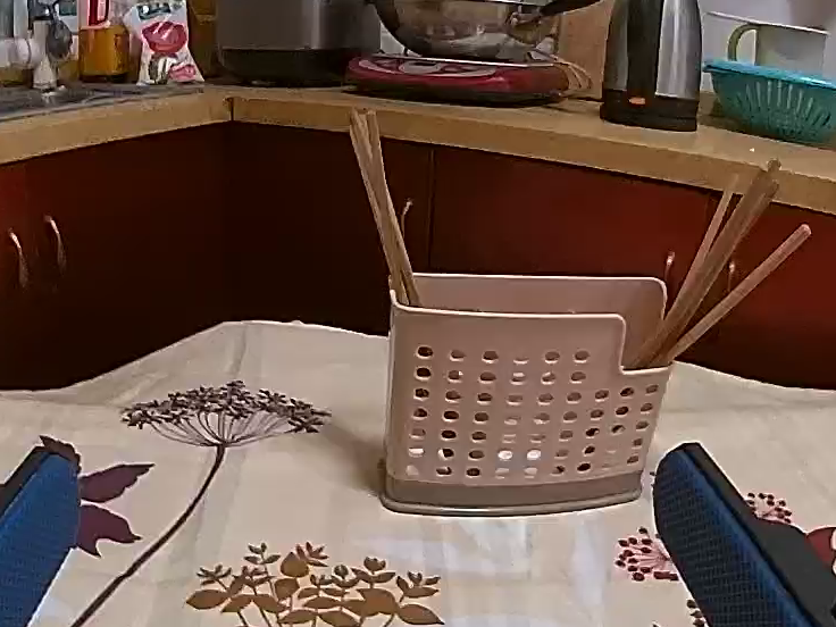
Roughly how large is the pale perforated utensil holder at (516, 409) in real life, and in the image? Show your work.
Real size ≈ 15.7 cm
Opposite edges: (524, 513), (528, 277)
Size in the image = √((528 − 524)² + (513 − 277)²) = 236 px
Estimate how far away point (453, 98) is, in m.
1.002
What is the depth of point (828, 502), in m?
0.421
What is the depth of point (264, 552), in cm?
39.1
